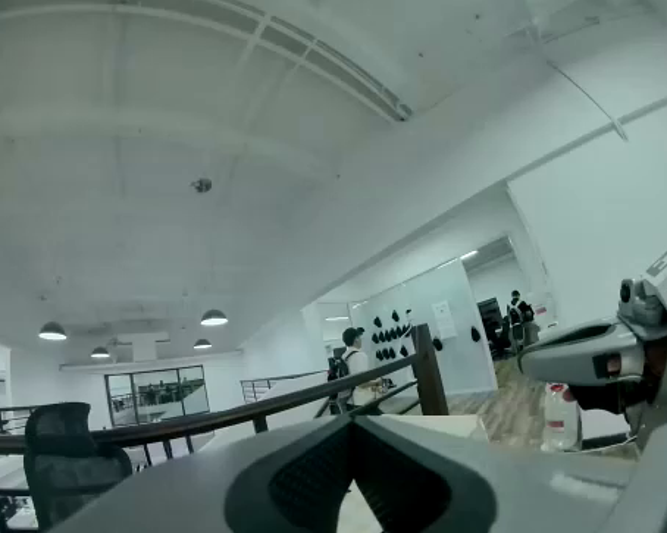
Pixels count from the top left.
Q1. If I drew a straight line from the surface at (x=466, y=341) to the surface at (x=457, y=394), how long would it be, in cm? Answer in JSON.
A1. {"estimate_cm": 96.3}

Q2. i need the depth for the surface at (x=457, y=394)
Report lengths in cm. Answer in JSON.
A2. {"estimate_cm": 305.7}

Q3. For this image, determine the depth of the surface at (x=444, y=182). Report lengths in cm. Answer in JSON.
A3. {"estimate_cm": 185.3}

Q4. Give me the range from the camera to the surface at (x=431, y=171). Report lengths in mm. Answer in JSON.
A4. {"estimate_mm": 1980}

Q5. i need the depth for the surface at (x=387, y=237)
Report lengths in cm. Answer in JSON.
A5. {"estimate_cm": 230.6}

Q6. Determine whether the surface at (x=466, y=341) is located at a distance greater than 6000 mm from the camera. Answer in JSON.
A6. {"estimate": false}

